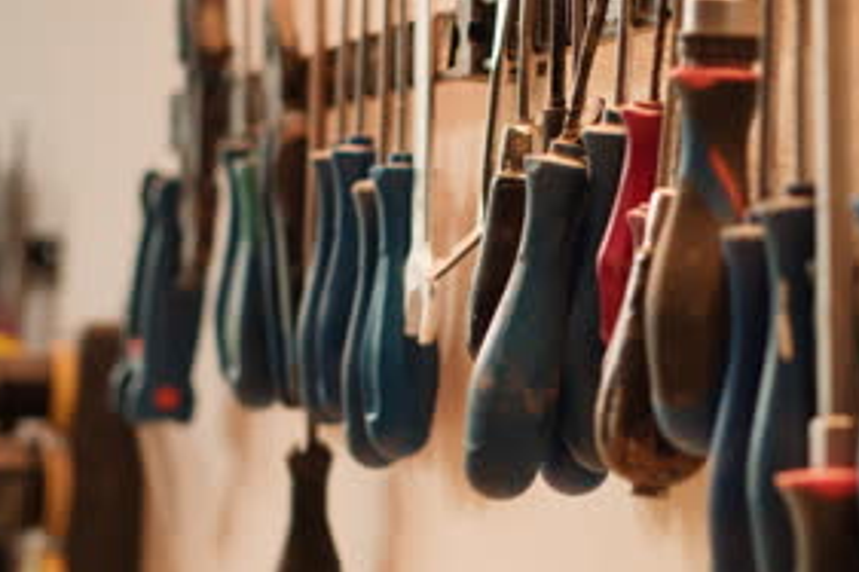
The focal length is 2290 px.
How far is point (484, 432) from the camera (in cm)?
74.2
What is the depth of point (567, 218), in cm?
74.9
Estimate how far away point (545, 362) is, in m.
0.740
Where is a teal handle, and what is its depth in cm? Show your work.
Pixel: (527, 338)
Opposite edges: (493, 497), (564, 157)
Size in pixels = √((564 - 493)² + (497 - 157)²) = 347 px
True size ≈ 11.3 cm
Depth = focal length · true size / size in pixels = 2290 · 11.3 / 347 = 74.6 cm
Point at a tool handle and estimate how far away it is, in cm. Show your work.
Pixel: (698, 252)
Opposite edges: (677, 445), (719, 68)
Size in pixels = √((719 - 677)² + (445 - 68)²) = 379 px
True size ≈ 10.7 cm
Depth = focal length · true size / size in pixels = 2290 · 10.7 / 379 = 64.7 cm
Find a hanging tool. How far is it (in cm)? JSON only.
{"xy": [597, 218], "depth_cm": 74.9}
